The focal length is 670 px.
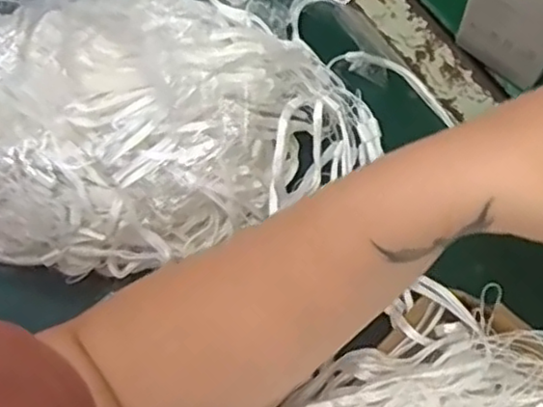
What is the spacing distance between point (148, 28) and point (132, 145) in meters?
0.085

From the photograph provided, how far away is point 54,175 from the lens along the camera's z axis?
36.8 centimetres

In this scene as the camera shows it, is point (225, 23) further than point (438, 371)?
Yes

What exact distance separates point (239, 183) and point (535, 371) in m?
0.181

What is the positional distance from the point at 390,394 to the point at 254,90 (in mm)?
182

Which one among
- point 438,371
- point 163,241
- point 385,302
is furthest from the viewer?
point 163,241

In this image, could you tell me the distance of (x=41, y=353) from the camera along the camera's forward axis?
29.2cm

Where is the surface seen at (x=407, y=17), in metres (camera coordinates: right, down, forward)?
(0.096, -0.131, 0.459)

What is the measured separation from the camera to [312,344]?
296 mm

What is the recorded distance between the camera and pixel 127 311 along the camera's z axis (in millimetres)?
318

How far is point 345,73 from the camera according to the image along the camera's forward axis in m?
0.447

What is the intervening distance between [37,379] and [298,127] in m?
0.210

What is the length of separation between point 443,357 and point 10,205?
244 millimetres

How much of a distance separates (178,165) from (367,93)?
159 mm

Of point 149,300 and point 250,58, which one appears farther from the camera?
point 250,58

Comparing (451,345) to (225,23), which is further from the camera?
(225,23)

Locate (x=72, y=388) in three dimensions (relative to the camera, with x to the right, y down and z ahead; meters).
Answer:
(-0.080, 0.074, 0.282)

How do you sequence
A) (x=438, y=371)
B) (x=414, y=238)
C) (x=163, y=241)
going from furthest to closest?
(x=163, y=241) > (x=438, y=371) > (x=414, y=238)

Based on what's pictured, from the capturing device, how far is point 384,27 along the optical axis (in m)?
0.457

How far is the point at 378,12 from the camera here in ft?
1.515

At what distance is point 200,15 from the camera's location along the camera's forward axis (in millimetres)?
392

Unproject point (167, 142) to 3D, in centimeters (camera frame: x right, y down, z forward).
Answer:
(-5.5, -3.3, 35.4)

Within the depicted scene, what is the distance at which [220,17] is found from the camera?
400 millimetres
